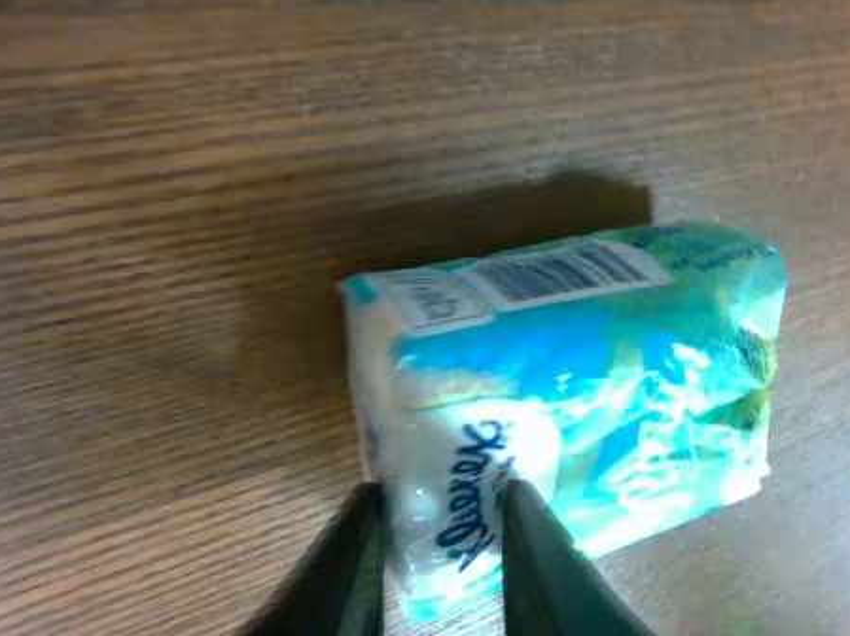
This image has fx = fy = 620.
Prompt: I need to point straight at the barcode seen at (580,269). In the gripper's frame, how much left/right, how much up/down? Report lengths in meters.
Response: Move 0.021 m to the right and 0.034 m up.

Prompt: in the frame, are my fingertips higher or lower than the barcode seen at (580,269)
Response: The fingertips are lower in the frame.

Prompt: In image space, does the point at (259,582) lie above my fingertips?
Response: No.

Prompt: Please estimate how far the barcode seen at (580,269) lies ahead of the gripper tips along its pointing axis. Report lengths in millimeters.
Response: Close to 17 mm.

